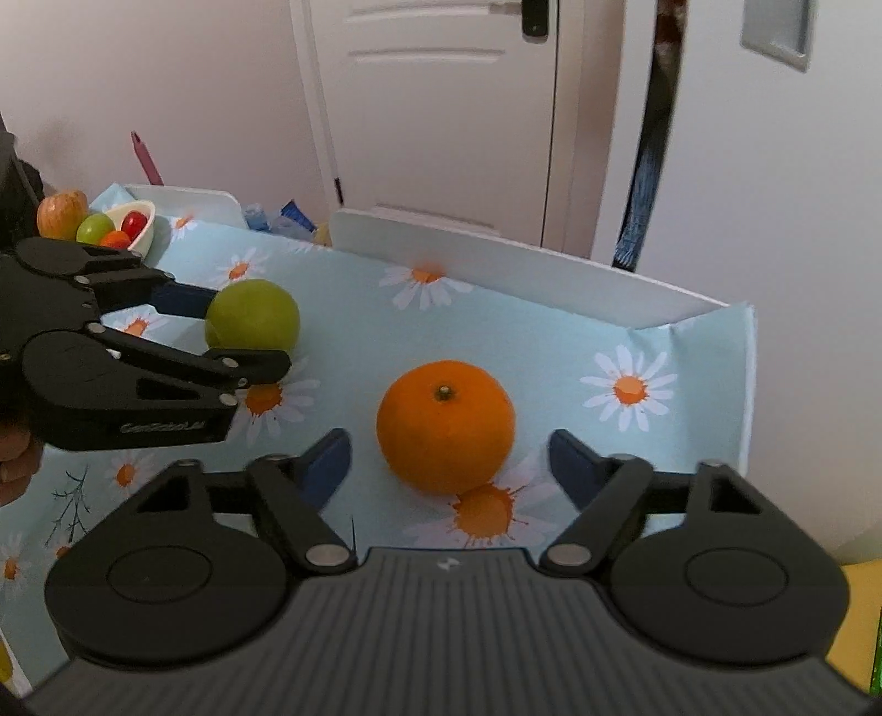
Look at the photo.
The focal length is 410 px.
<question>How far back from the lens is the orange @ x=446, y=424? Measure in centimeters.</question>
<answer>About 15.2 centimeters.</answer>
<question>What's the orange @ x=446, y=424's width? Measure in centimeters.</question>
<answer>About 5.6 centimeters.</answer>
